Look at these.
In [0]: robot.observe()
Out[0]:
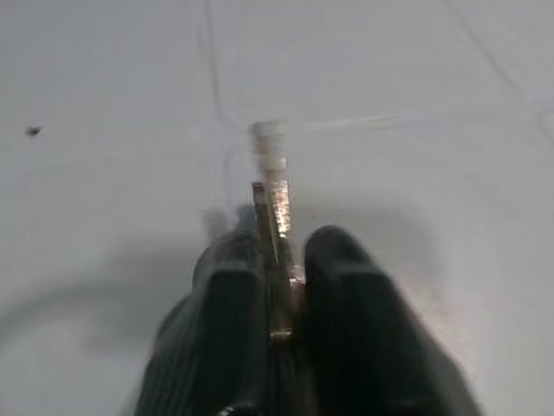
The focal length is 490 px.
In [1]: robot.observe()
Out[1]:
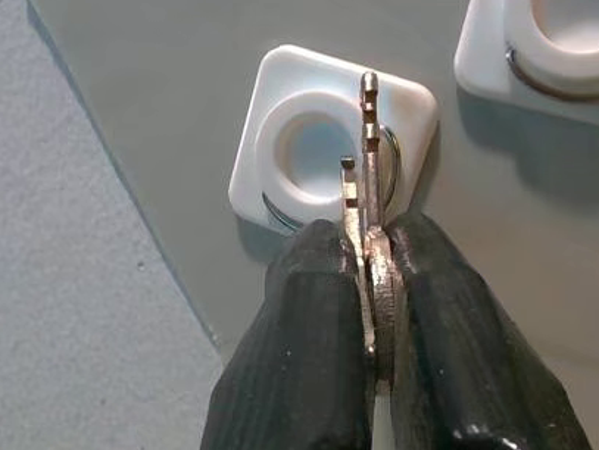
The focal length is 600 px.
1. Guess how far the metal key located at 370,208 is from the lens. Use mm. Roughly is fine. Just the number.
106
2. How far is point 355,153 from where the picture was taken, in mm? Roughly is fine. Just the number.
112
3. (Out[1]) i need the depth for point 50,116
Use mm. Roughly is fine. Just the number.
160
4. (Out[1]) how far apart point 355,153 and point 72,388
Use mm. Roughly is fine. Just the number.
113
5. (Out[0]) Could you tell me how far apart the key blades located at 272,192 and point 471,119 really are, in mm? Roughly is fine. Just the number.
79
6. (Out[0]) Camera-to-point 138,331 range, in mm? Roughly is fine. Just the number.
96
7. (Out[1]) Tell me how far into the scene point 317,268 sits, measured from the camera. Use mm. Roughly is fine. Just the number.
77
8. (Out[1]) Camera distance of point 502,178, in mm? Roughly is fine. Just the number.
111
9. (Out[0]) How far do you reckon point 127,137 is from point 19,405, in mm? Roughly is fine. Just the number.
76
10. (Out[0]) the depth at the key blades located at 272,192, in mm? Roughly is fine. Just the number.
127
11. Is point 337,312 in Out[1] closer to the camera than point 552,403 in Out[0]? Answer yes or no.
Yes
